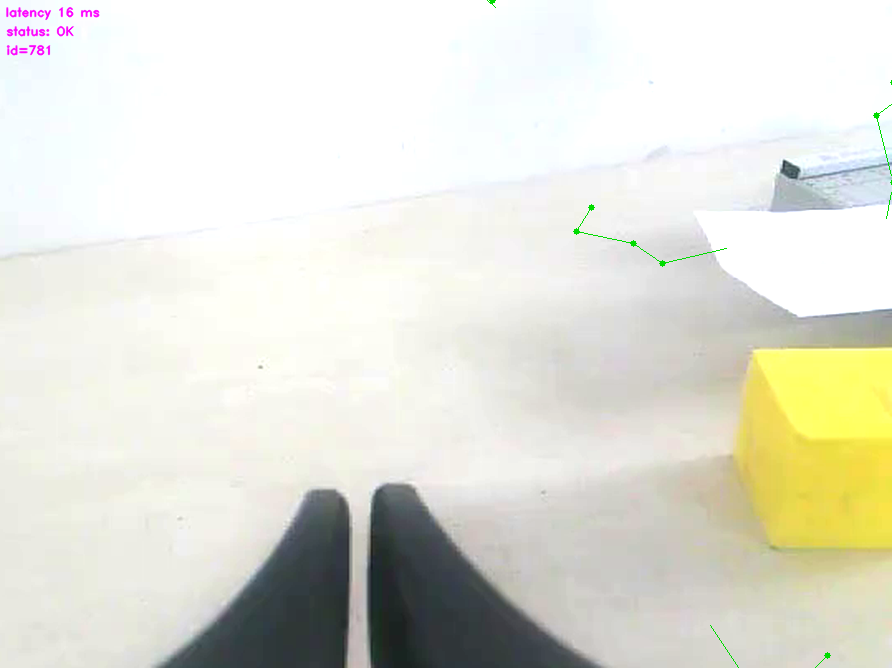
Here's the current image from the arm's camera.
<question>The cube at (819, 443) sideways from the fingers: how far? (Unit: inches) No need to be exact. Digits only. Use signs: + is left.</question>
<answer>-7</answer>
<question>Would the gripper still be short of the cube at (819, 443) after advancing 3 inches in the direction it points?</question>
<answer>yes</answer>
